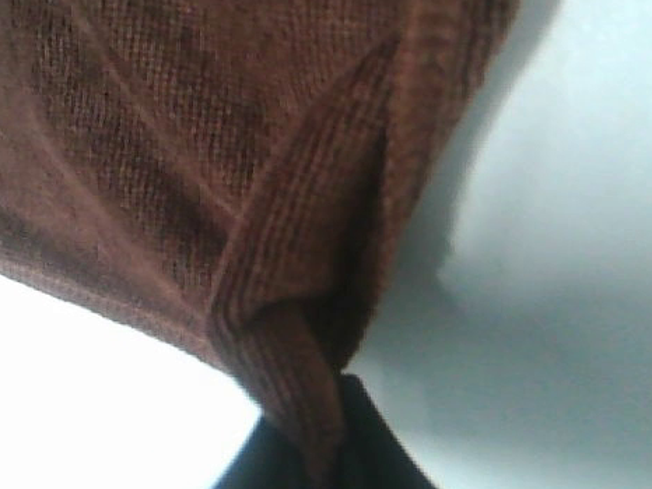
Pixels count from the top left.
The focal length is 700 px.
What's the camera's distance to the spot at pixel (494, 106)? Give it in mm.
Approximately 102 millimeters.
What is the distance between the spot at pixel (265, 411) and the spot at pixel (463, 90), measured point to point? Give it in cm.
Approximately 5.4 centimeters.
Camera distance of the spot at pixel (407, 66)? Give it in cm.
Approximately 9.7 centimeters.
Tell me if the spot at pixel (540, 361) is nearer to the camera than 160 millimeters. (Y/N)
Y.
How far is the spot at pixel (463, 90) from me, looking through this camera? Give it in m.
Approximately 0.098 meters.
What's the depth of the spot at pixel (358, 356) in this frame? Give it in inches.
Approximately 5.3 inches.
